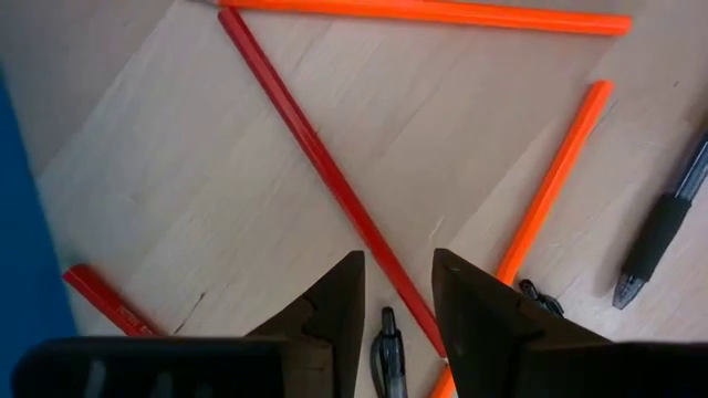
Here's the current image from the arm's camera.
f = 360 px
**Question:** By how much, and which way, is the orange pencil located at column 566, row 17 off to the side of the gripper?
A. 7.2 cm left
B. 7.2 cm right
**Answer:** B

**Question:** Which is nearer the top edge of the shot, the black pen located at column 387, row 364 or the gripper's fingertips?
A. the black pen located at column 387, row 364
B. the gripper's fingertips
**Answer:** B

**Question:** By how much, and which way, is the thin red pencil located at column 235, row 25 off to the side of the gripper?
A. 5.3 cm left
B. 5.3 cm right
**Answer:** A

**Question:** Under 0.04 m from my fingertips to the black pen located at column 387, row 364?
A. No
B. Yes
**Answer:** A

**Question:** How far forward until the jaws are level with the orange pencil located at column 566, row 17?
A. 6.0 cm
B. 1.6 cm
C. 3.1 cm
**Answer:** A

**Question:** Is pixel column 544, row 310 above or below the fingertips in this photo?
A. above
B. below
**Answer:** B

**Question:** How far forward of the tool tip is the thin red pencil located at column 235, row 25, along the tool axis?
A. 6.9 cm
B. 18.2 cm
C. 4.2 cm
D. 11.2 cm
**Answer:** C

